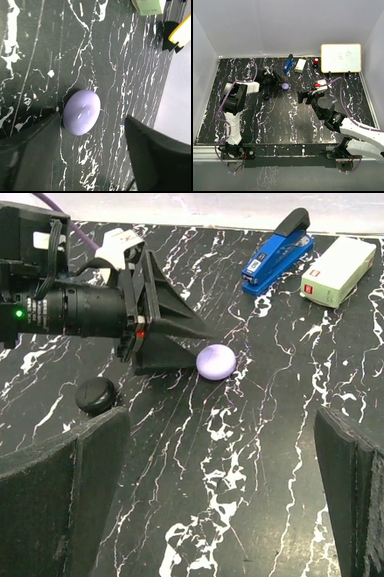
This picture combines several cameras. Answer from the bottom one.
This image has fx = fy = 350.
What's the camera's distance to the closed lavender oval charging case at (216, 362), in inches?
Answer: ~16.7 in.
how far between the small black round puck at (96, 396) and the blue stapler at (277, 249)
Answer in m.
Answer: ~0.318 m.
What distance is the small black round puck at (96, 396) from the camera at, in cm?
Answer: ~41.8 cm.
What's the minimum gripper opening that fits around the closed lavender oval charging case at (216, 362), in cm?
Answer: ~4.8 cm.
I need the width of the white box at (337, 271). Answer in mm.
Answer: ~64 mm.
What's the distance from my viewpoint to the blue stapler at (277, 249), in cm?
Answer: ~49.6 cm.
